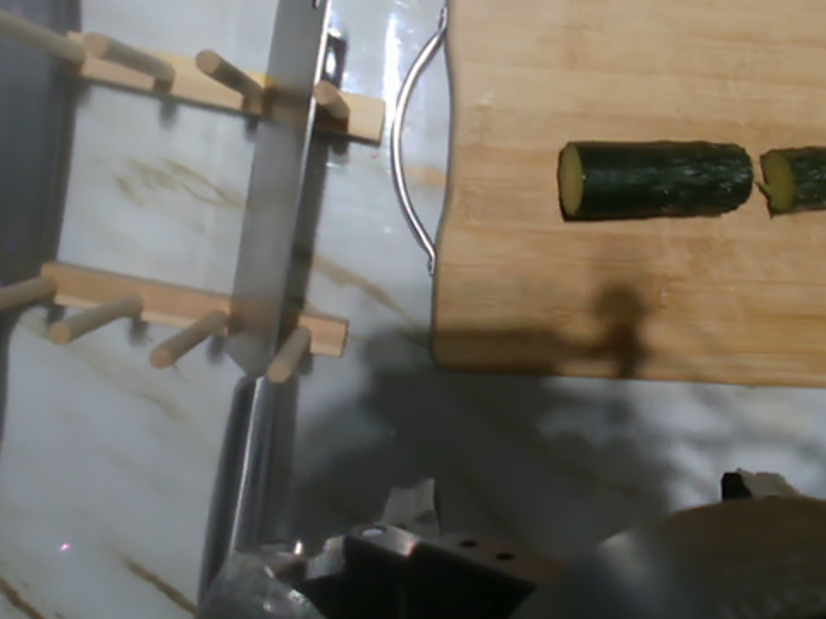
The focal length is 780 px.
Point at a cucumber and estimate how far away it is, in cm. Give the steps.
Position in the image: (625, 179)
Edges: (560, 182), (752, 178)
Size in the image = sqrt((752 - 560)**2 + (182 - 178)**2) = 192 px
Real size ~ 9.0 cm
Depth = focal length * real size / size in the image = 780 * 9.0 / 192 = 36.6 cm
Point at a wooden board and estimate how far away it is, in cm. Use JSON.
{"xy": [819, 300], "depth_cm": 41.8}
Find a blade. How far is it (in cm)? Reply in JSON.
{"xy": [296, 57], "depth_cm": 33.1}
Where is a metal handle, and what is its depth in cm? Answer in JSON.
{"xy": [431, 49], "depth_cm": 39.4}
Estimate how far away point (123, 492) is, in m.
0.425
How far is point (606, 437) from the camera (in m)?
0.436
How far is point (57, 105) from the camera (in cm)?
37.3
